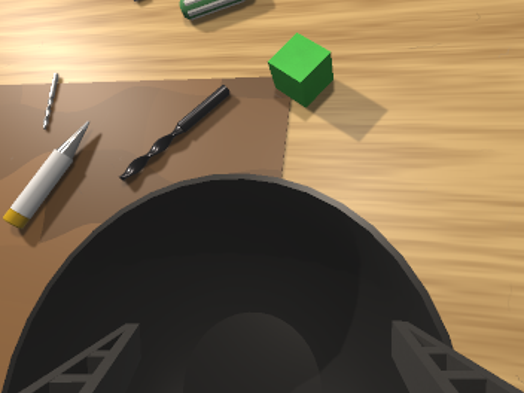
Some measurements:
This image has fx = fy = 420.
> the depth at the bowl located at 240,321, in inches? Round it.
It's roughly 10 inches from the lens.
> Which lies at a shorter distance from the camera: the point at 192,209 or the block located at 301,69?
Pretty sure it's the point at 192,209.
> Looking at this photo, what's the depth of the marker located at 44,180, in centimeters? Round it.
The depth is 30 centimeters.
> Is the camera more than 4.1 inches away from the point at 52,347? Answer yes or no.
yes
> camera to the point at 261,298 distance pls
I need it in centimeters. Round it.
25 centimeters, roughly.
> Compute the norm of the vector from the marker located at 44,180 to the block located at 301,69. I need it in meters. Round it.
Just about 0.20 meters.
